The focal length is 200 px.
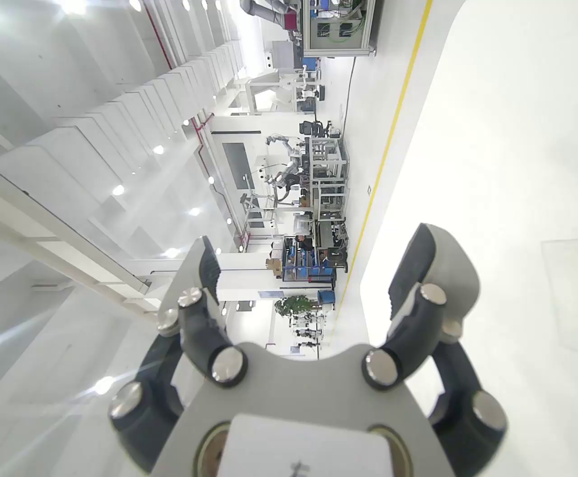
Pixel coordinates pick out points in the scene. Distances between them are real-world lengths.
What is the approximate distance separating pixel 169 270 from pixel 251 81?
22.953ft

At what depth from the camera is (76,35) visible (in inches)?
146.70

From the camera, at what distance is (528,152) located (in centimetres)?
23.4

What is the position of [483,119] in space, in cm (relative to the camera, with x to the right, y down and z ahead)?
(25.8, -15.0, 29.3)

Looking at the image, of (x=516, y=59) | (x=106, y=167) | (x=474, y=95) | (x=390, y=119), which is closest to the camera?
(x=516, y=59)

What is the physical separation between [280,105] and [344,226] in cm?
552.2

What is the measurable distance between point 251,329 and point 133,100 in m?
7.369

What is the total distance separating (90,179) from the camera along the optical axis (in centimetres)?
371.4

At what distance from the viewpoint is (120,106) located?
4.029 meters

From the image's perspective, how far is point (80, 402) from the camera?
395.4 centimetres

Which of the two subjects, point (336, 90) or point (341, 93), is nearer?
point (341, 93)

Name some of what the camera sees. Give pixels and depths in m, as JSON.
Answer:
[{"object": "potted plant", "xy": [292, 306], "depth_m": 6.276}]

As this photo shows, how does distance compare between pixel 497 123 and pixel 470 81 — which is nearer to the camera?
pixel 497 123

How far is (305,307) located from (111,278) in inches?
196.64

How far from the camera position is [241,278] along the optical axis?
619.3cm

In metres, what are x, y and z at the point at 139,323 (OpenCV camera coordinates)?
(-4.693, 2.820, 5.650)

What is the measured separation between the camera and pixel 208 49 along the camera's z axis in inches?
265.38

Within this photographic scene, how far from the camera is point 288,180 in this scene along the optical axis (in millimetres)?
4369
